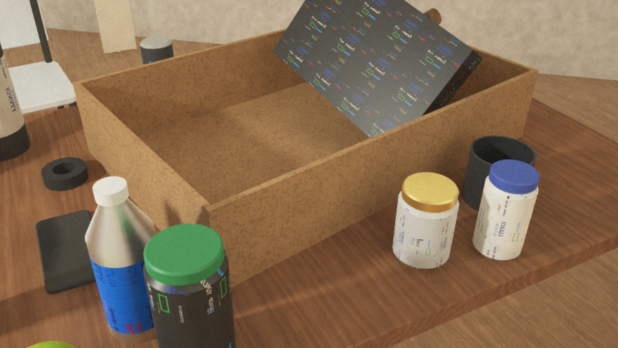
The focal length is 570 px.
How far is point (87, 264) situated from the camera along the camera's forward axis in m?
0.680

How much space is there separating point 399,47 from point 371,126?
0.408 feet

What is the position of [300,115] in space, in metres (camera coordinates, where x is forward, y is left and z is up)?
(1.014, 0.015, 0.105)

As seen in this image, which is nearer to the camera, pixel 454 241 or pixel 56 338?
pixel 56 338

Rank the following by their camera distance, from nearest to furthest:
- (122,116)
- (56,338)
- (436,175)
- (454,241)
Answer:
(56,338) → (436,175) → (454,241) → (122,116)

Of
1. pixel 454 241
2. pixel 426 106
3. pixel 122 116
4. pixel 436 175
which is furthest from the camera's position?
pixel 122 116

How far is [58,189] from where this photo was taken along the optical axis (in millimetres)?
817

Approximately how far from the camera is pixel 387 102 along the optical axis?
0.854m

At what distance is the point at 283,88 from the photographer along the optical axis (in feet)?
3.623

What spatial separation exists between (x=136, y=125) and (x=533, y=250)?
636 mm

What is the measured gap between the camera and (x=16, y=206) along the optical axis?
2.581 ft

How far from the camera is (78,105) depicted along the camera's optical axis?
86.0 centimetres

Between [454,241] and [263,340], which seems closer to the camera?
[263,340]

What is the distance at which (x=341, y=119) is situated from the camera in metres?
1.003

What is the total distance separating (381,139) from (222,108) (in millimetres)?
408

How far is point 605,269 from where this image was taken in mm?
2045

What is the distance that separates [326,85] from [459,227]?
313 mm

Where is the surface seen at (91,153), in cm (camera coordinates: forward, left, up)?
(90.3, 34.8, 3.2)

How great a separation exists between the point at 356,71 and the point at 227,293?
47.9cm

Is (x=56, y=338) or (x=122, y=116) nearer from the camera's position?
(x=56, y=338)

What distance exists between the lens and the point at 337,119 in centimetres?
100.2

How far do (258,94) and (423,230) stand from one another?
0.524 m

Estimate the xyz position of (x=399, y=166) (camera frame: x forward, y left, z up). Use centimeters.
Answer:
(77.1, -12.4, 1.1)
